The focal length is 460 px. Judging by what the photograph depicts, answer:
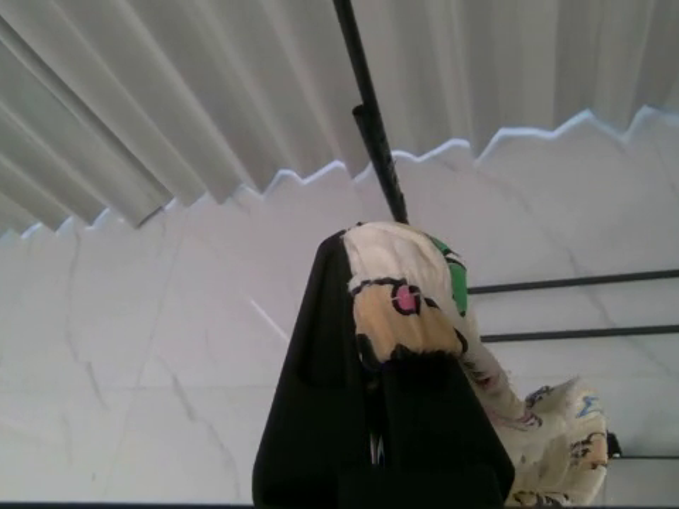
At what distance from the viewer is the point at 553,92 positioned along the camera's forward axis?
1.35 metres

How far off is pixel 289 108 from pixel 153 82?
42.8cm

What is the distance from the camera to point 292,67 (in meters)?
1.35

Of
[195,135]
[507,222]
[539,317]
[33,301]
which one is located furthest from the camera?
[33,301]

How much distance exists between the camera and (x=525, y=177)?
56.49 inches

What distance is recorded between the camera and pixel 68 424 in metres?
1.41

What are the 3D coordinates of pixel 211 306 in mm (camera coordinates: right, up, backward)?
(-430, -175, -1515)

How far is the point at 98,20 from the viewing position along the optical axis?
1.22 m

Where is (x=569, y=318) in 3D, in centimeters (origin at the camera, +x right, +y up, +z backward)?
(57.1, -16.1, -116.6)

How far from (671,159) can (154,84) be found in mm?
1528

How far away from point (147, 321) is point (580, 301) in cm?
133.4

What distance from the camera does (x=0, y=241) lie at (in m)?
2.07

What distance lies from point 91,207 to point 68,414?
867mm

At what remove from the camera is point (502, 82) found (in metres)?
1.38

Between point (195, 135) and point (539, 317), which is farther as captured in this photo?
point (195, 135)

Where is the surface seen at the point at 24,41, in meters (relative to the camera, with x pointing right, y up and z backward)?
(-0.929, 0.630, -1.290)

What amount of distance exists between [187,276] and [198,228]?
0.21 m

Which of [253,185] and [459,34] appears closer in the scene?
[459,34]

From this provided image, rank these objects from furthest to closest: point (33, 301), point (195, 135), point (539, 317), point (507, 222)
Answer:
point (33, 301)
point (195, 135)
point (507, 222)
point (539, 317)

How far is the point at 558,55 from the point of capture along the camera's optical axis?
1261 mm

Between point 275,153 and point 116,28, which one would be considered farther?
point 275,153

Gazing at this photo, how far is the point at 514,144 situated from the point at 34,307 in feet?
6.21

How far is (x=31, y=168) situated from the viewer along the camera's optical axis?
167.9 centimetres
